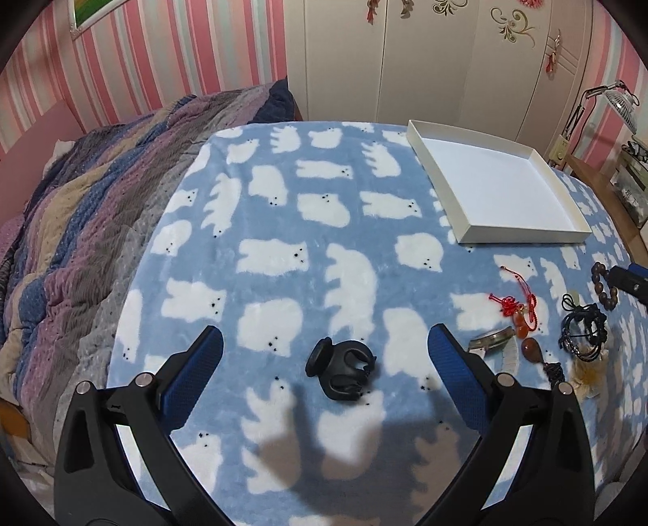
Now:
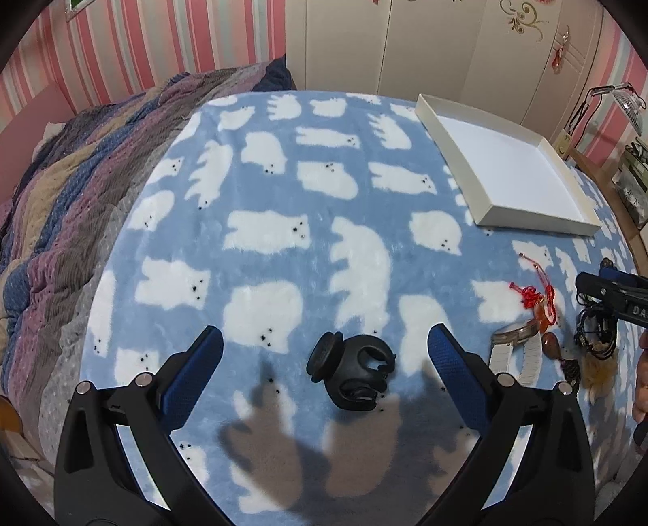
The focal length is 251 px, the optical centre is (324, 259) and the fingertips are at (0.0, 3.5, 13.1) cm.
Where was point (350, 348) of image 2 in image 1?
[338, 351]
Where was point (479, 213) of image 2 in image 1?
[460, 232]
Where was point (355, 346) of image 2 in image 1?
[342, 349]
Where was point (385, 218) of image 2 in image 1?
[373, 242]
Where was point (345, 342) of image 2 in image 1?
[334, 346]
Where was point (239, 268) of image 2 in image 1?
[250, 287]
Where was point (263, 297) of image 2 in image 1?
[271, 311]
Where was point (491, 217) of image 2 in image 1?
[470, 236]
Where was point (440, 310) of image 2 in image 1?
[420, 320]
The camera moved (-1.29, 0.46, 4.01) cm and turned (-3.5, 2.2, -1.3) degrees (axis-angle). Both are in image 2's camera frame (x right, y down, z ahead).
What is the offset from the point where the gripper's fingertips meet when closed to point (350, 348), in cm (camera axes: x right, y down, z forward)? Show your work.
Match in image 1: (338, 351)
Lens distortion: small
Corrected for the turn = (338, 351) rotated by (3.5, -2.2, 1.3) degrees = (326, 334)
Parallax in x = 326 − 350 = -24 px
Pixels from centre = 326 − 324 = 2 px
Depth = (focal length × move right − pixels from centre × move ahead) ÷ parallax = (251 × (-1.29) − 2 × 4.01) ÷ (-24) = (-323.79 − 8.02) ÷ (-24) = -331.81 ÷ (-24) = 13.8 cm
Right of the camera ≈ 1.5 cm
Down from the camera ≈ 5.1 cm
From the fingertips = (right, down, depth) − fingertips = (1.5, 5.1, 13.8) − (0.0, 3.5, 13.1) = (1.5, 1.6, 0.7) cm
Between the fingers? maybe
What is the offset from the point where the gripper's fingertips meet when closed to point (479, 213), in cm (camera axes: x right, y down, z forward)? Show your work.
Match in image 1: (460, 232)
Lens distortion: too large to triangulate
Depth by eye ≈ 22.0 cm
Right of the camera ≈ 16.0 cm
Down from the camera ≈ -4.8 cm
From the fingertips = (right, down, depth) − fingertips = (16.0, -4.8, 22.0) − (0.0, 3.5, 13.1) = (16.0, -8.3, 8.9) cm
Between the fingers? no
